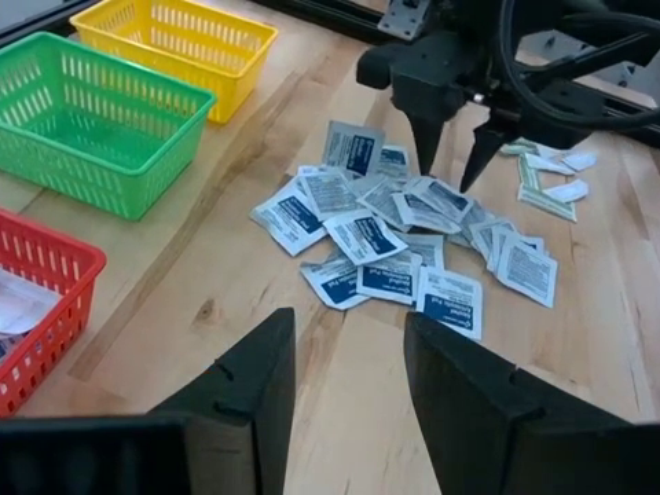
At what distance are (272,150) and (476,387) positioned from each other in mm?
356

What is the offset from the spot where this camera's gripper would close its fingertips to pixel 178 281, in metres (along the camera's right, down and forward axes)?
(-0.105, 0.002, 0.176)

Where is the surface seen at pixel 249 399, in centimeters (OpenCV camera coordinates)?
(-1.2, 2.2, 6.3)

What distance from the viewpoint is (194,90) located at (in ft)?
1.089

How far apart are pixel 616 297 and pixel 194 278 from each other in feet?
1.119

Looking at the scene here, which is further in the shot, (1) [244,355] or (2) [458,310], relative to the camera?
(2) [458,310]

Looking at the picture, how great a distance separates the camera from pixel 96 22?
0.385 metres

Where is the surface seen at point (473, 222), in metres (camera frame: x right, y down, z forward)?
(0.125, -0.022, 0.395)

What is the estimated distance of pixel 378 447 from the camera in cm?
24.5

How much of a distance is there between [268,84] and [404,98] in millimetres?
220

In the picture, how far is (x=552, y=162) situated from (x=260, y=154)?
1.079 ft

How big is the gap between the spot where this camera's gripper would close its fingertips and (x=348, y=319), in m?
0.191

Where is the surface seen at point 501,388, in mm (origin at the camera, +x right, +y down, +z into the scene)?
(26, 22, 69)

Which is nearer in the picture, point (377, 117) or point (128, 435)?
point (128, 435)

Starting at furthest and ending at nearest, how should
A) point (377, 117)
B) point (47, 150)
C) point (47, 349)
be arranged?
point (377, 117) → point (47, 150) → point (47, 349)

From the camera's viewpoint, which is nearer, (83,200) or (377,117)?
(83,200)

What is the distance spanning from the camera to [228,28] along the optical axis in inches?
17.37

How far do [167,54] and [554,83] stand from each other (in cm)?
30.0

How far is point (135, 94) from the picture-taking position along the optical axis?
34.6 centimetres

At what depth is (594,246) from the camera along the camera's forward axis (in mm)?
419

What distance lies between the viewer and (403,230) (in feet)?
1.187

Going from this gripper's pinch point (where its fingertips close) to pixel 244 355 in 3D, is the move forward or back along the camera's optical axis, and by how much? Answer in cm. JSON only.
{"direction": "back", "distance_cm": 3.1}

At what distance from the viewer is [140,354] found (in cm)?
24.7

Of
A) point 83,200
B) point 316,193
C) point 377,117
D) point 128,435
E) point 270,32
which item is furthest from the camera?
point 377,117

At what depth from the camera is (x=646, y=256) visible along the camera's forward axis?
1.407ft

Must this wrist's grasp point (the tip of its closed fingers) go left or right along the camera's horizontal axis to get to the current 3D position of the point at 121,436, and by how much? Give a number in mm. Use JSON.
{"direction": "left", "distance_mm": 23}

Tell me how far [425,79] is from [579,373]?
0.746ft
